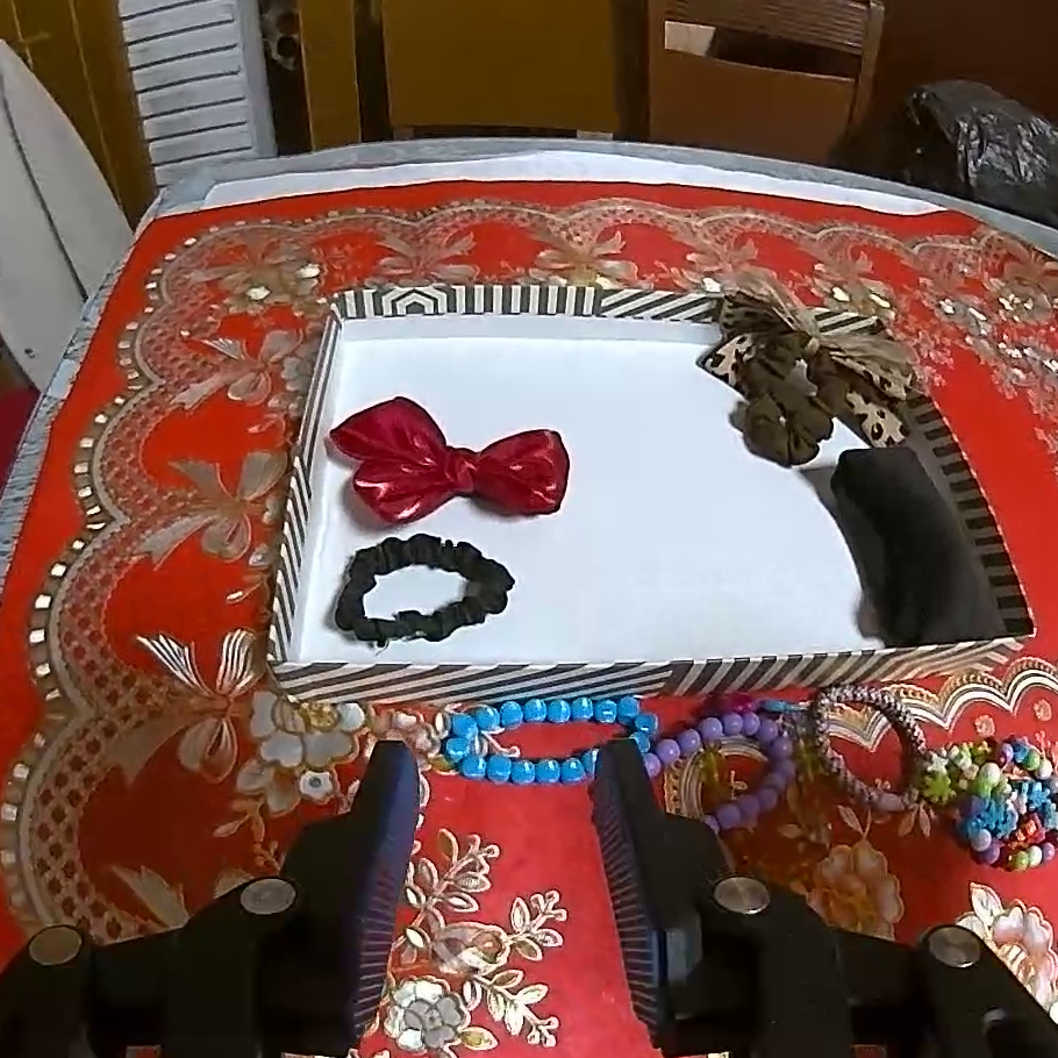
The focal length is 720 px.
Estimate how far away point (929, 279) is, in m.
0.495
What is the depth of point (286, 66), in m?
0.961
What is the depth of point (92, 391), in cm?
37.4
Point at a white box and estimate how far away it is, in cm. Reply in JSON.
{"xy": [692, 565], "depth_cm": 31.8}
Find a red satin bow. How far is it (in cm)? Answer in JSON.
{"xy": [414, 471], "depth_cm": 31.5}
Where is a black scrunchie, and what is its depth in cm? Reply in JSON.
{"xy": [485, 597], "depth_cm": 28.7}
